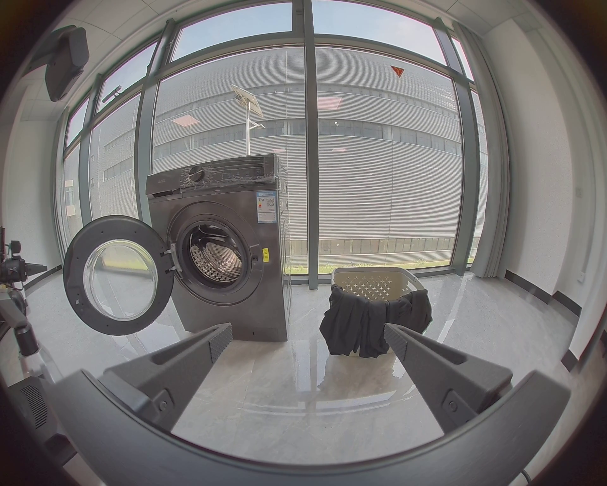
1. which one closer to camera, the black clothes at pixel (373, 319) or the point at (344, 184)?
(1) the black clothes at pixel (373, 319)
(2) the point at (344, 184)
1
